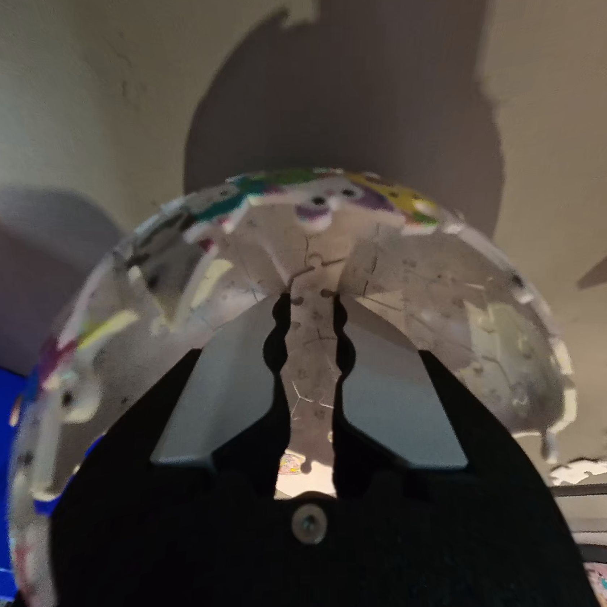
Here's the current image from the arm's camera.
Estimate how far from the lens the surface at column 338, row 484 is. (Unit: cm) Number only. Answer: 9.7
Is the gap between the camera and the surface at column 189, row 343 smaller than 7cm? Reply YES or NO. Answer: NO
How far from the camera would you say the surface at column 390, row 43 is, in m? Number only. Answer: 0.096
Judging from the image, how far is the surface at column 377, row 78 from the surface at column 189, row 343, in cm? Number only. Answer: 11.5
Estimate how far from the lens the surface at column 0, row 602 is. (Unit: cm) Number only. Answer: 204.5
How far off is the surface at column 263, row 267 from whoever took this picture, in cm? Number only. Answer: 12.0
